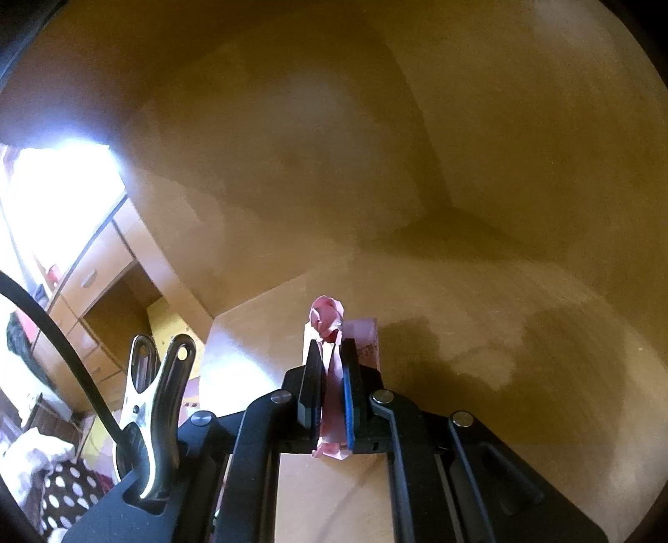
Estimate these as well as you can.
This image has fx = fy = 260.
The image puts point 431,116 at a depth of 23 cm.
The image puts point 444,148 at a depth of 24 cm.
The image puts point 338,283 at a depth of 28 cm.
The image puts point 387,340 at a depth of 18 cm.
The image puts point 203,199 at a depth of 28 cm.
